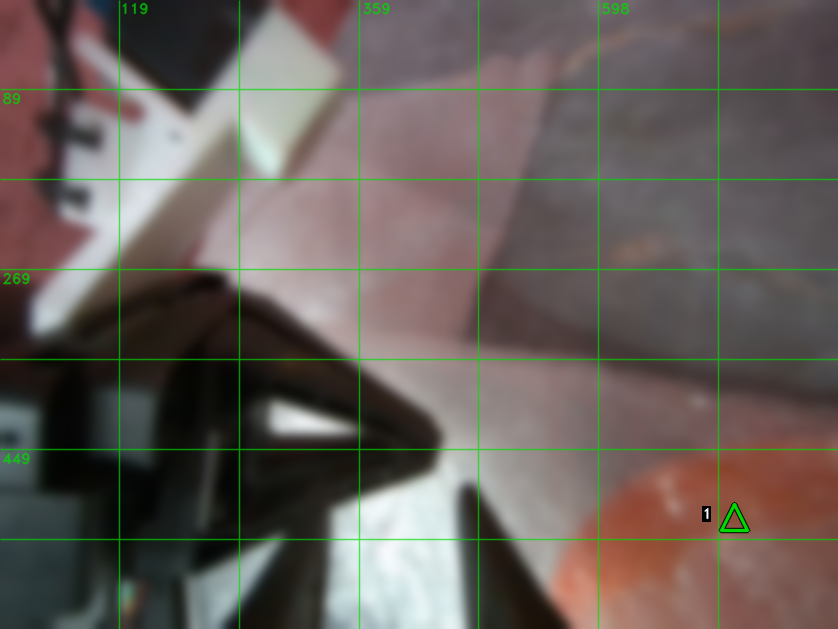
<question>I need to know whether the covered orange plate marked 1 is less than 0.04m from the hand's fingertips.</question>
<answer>no</answer>
